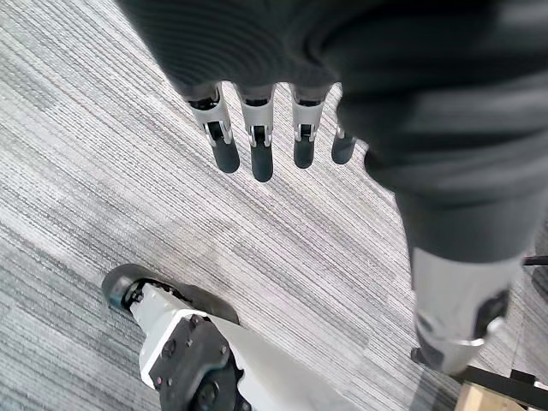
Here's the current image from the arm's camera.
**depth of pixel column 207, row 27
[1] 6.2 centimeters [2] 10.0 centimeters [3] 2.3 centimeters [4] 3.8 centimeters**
1

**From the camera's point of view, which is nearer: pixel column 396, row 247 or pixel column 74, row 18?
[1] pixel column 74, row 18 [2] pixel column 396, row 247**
1

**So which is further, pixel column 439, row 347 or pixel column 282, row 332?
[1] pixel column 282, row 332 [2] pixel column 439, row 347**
1

